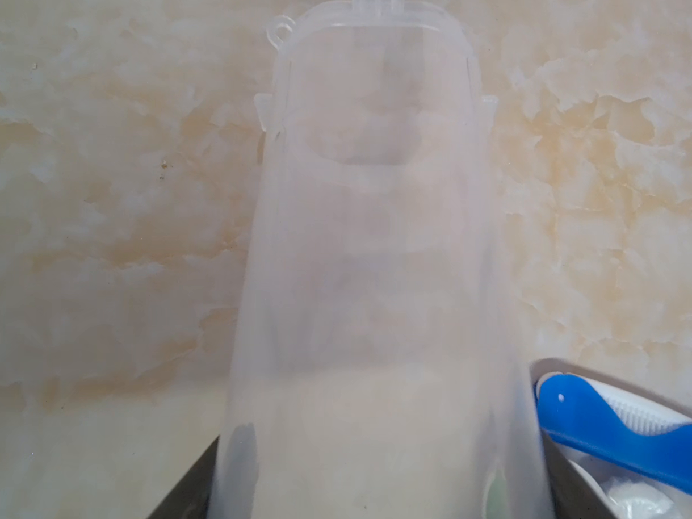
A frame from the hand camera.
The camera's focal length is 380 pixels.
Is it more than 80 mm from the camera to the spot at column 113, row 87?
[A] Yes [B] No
A
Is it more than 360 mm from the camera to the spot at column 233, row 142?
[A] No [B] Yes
A
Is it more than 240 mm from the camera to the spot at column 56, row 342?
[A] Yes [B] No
B
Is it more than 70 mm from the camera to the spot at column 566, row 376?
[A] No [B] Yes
B
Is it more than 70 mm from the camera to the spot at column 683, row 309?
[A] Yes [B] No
A
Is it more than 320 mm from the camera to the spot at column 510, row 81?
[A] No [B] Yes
A
